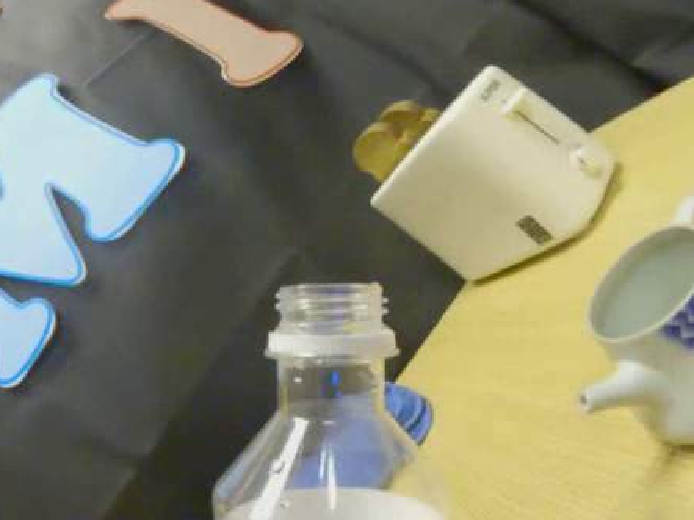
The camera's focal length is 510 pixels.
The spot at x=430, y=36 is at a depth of 0.69 m.
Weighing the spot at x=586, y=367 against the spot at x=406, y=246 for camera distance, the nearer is the spot at x=586, y=367.
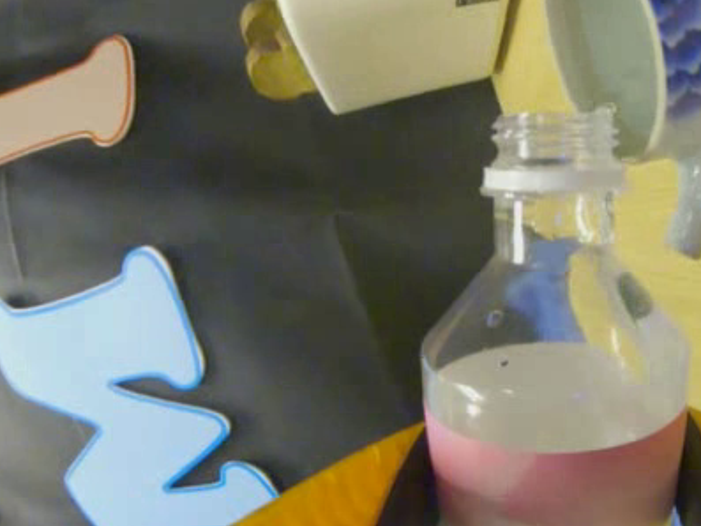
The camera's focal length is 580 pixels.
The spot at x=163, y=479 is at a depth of 0.58 m.
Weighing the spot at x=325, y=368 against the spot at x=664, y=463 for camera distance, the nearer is the spot at x=664, y=463.
